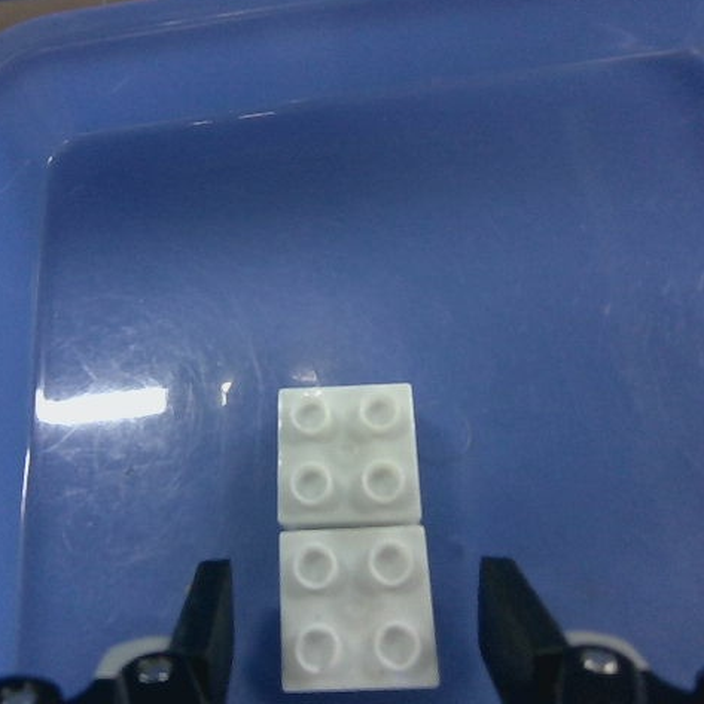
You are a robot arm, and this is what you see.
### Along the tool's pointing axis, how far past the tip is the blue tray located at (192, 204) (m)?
I'd say 0.065 m.

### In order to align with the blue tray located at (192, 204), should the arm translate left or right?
Left, that's it.

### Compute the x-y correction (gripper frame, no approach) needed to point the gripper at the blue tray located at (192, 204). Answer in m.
Shift 0.047 m left and 0.098 m up.

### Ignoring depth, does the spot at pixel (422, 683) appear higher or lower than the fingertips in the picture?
The spot at pixel (422, 683) is lower in the picture.

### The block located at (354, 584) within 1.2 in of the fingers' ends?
Yes

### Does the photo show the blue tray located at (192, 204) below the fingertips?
No.

